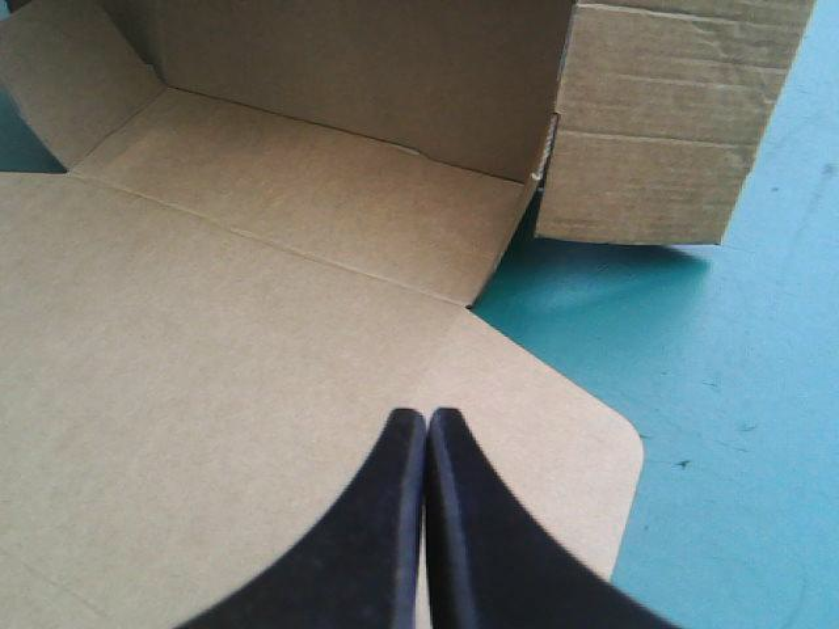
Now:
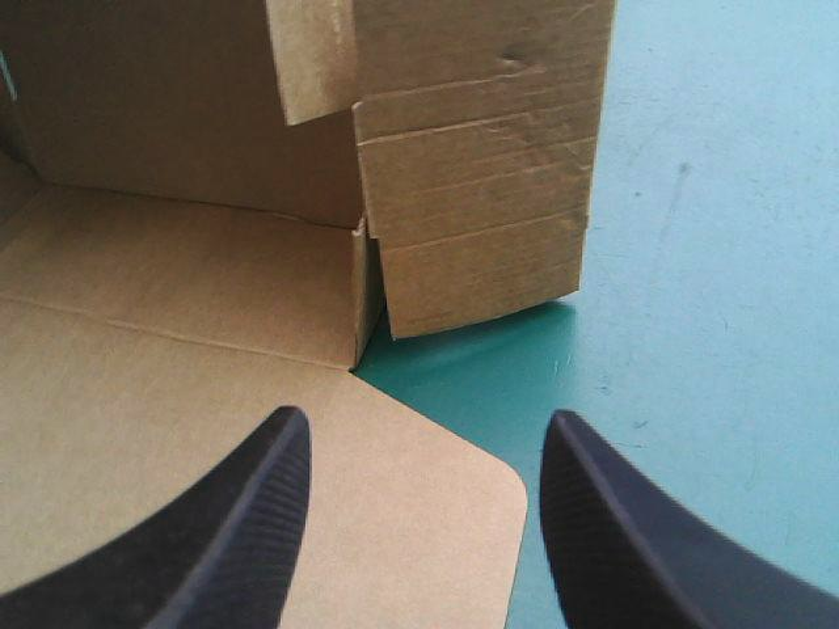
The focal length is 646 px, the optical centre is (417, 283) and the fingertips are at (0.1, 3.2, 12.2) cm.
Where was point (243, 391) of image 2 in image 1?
[361, 311]
